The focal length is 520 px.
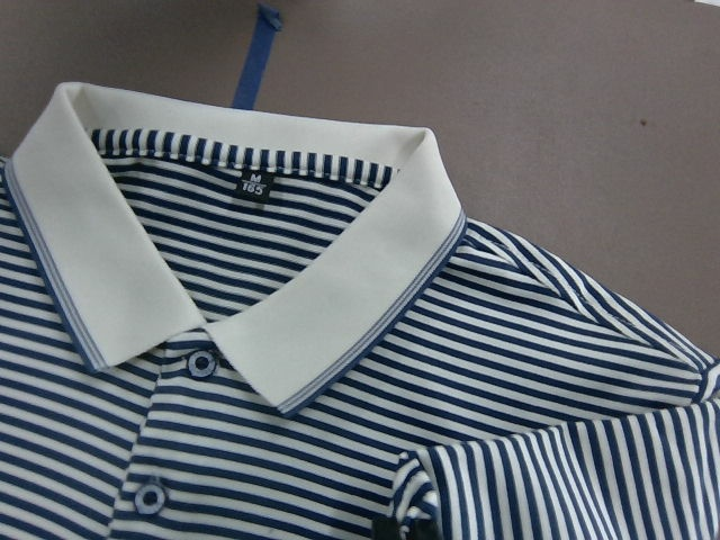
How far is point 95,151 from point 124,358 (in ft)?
0.278

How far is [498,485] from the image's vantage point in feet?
0.580

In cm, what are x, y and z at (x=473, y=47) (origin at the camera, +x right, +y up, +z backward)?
(5.5, 10.8, -25.4)

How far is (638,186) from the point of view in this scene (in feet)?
0.788

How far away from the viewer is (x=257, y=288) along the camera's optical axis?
0.709 ft

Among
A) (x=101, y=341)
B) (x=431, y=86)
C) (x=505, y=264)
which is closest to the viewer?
(x=101, y=341)

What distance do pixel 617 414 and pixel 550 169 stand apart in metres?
0.110

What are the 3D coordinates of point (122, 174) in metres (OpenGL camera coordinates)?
(-0.103, 0.040, -0.224)

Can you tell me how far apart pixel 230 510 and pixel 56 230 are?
5.06 inches

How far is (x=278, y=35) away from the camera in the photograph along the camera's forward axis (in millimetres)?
249

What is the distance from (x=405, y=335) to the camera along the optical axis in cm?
21.2

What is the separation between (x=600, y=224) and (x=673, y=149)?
0.057 m

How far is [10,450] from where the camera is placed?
0.623 ft

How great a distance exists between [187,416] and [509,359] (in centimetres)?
12.8

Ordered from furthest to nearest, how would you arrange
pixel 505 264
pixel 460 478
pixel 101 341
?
pixel 505 264, pixel 101 341, pixel 460 478

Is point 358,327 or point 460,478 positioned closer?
point 460,478

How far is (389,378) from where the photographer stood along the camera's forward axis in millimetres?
207

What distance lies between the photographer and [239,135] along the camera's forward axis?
0.225m

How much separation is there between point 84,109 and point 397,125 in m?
0.135

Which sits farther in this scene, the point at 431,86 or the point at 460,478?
the point at 431,86

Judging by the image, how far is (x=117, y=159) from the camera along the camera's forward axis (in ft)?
0.732

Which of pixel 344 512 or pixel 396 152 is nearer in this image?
pixel 344 512

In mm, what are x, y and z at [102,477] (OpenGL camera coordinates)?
(-94, -76, -189)
